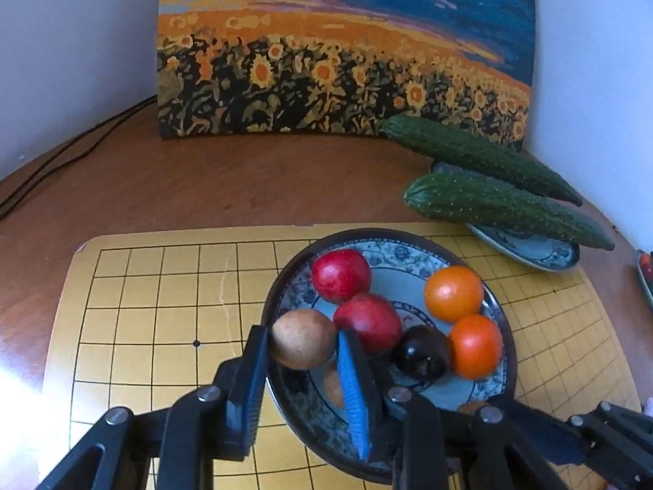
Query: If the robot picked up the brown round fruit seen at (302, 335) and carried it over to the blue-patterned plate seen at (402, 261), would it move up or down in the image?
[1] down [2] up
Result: [2] up
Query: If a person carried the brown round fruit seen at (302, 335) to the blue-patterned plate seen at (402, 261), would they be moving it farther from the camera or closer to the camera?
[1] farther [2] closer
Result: [1] farther
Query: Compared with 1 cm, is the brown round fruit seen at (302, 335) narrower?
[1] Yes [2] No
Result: [2] No
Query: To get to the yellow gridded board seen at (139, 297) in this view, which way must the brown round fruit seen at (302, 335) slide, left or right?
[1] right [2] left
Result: [2] left
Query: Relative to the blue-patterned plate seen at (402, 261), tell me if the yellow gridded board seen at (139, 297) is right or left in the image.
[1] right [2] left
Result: [2] left
